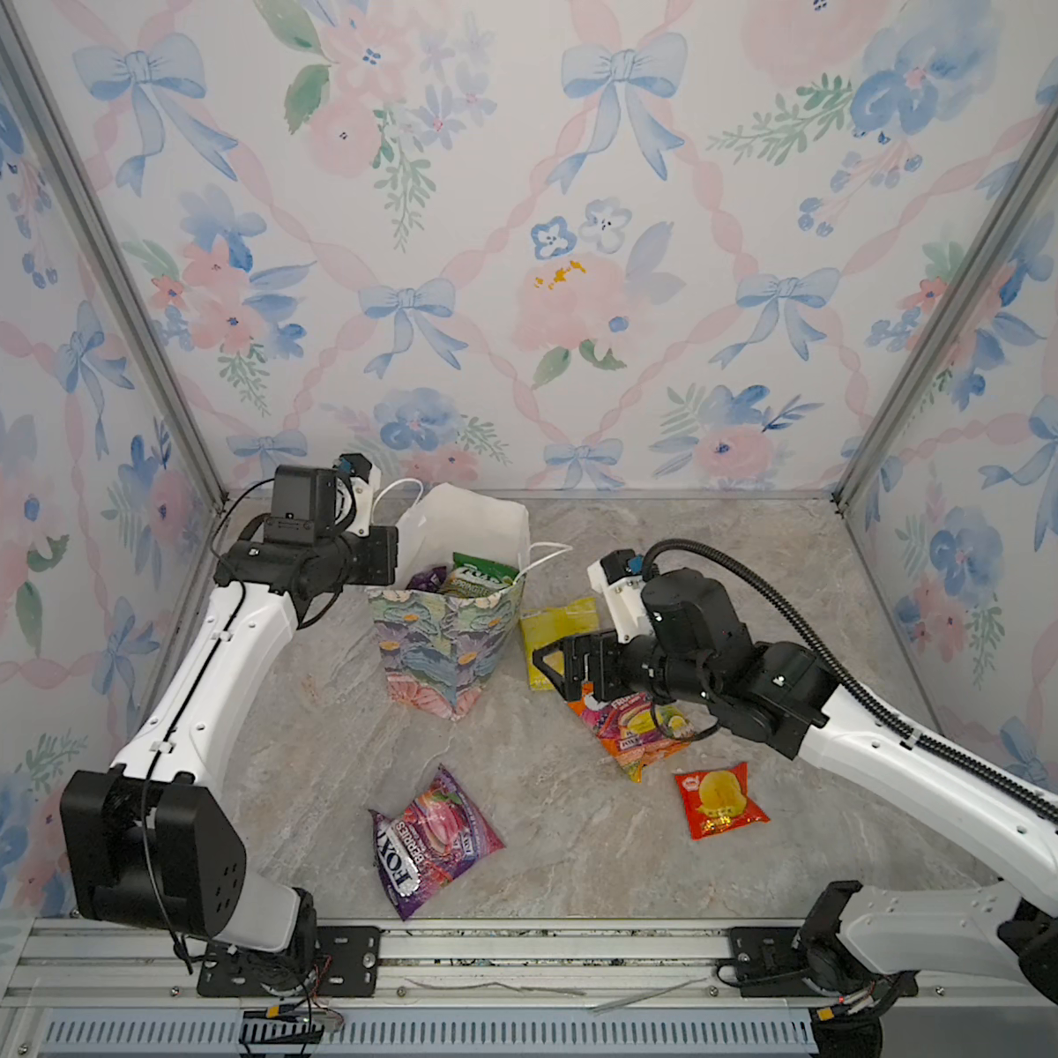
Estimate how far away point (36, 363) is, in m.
0.79
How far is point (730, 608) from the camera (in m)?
0.56
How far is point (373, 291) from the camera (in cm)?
97.0
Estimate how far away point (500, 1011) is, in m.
0.73
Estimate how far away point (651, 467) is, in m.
1.22
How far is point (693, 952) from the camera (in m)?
0.77
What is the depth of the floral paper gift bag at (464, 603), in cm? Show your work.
Edge pixels: (452, 716), (476, 490)
Real size ≈ 32.0 cm
Size in the image = √((476 - 452)² + (716 - 490)²) = 227 px
Focal length ≈ 660 px
Depth = focal length · real size / size in the image = 660 · 32.0 / 227 = 93.0 cm
